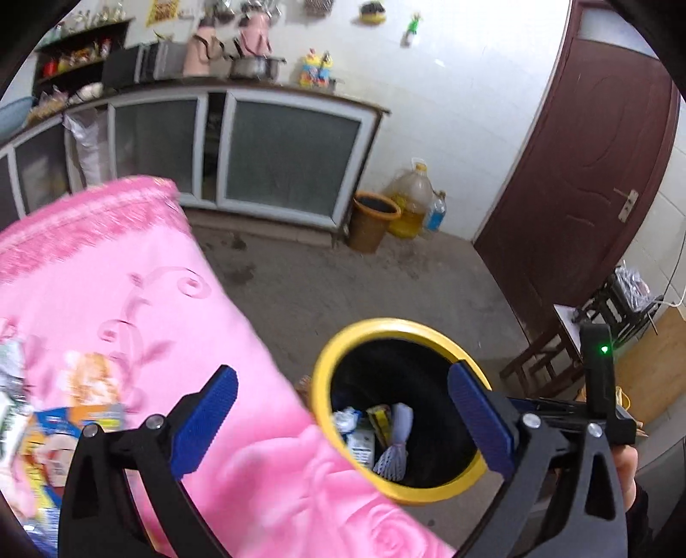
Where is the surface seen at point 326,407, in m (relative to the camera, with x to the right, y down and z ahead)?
(-0.018, 0.123, 0.262)

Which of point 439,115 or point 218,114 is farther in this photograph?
point 439,115

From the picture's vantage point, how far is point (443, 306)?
4.197ft

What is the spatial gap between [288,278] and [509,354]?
1.175 m

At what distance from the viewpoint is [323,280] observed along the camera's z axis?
3.837ft

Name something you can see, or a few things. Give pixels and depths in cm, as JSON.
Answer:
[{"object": "pink flowered worktop", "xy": [129, 301], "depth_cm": 22.8}]

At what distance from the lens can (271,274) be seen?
1108 mm

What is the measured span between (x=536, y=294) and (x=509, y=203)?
717 mm

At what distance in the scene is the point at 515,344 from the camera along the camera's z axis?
1239mm

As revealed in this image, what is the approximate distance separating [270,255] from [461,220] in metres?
1.477

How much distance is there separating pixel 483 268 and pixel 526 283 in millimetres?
409

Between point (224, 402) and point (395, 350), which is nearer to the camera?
point (224, 402)

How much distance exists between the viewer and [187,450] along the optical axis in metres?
0.061

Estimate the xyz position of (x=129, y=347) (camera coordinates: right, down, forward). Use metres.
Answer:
(-0.214, 0.055, 0.195)

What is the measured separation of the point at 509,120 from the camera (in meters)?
1.271

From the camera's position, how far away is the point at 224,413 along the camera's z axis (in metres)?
0.093

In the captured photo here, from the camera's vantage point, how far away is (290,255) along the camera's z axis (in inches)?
48.55

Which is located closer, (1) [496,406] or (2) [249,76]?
(1) [496,406]
